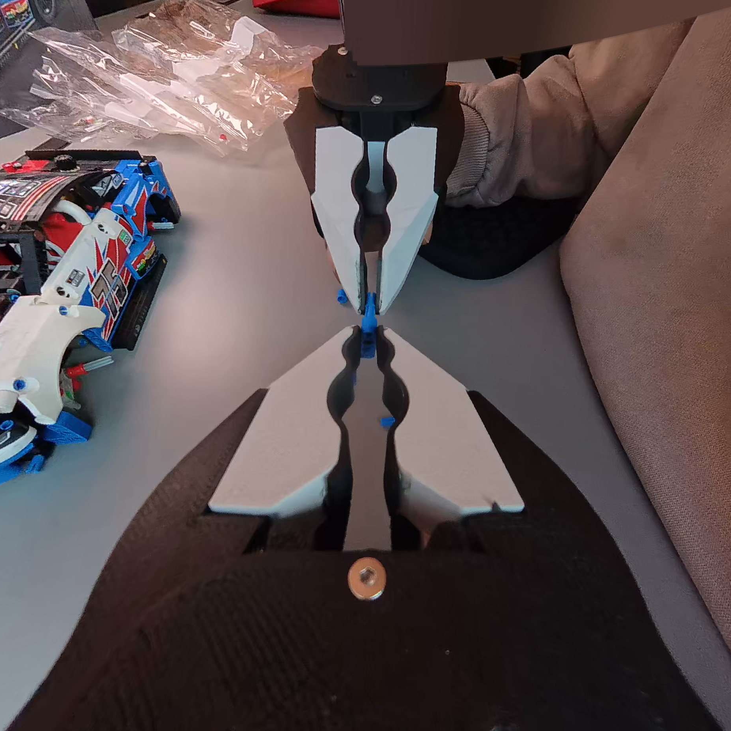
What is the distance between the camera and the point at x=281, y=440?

Estimated at 79 mm.

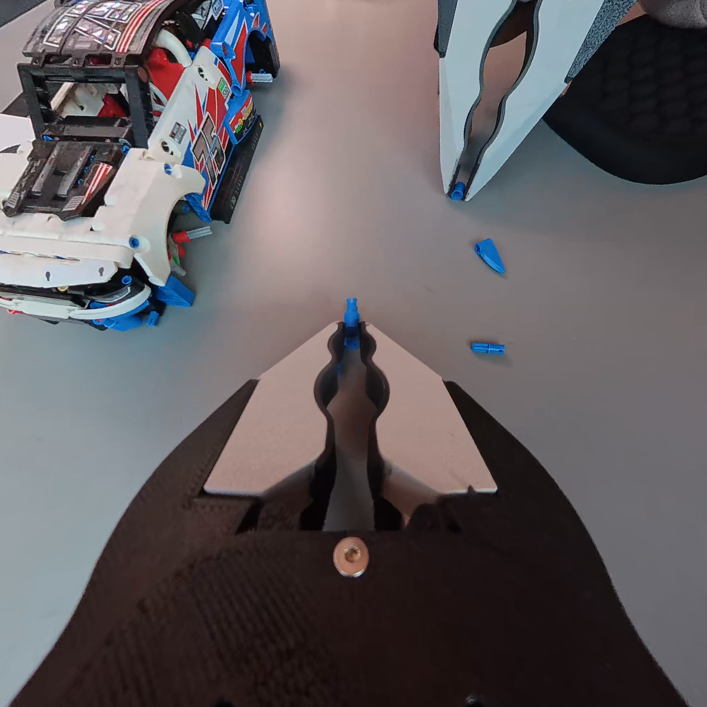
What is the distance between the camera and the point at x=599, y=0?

Estimated at 129 mm.

